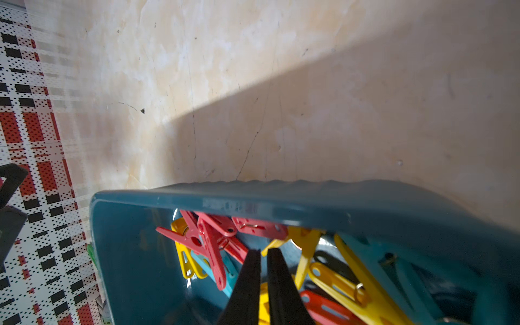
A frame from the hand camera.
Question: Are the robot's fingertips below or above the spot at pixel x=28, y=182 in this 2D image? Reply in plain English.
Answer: The robot's fingertips appear below the spot at pixel x=28, y=182 in the 2D image.

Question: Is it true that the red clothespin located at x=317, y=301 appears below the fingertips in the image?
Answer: Yes.

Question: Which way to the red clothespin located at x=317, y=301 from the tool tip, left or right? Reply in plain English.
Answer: In the photo, the red clothespin located at x=317, y=301 is found to the right of the gripper.

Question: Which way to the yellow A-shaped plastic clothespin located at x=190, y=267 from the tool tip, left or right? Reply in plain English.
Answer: In the photo, the yellow A-shaped plastic clothespin located at x=190, y=267 is found to the left of the gripper.

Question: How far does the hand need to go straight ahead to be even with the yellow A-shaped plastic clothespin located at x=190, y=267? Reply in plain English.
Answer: The gripper's remaining advance to be level with the yellow A-shaped plastic clothespin located at x=190, y=267 is 2.2 in.

